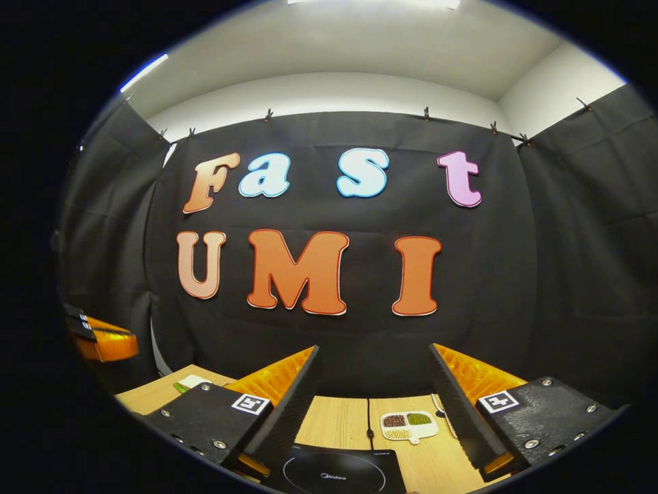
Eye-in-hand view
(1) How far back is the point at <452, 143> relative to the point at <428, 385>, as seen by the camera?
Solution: 4.9 inches
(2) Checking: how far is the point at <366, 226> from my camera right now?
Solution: 23.3 inches
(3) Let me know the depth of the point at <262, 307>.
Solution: 22.8 inches
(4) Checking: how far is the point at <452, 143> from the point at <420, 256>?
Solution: 20.1 inches
